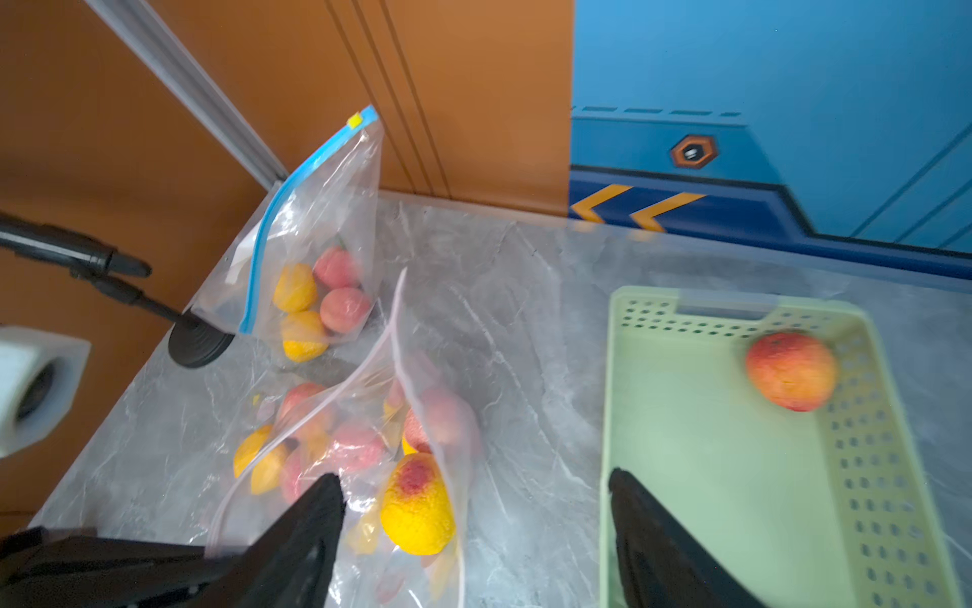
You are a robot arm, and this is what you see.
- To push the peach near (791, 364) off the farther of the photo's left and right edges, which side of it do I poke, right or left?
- Right.
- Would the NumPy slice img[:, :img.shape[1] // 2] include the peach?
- No.
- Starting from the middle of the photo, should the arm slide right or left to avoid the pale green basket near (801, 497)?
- Left.
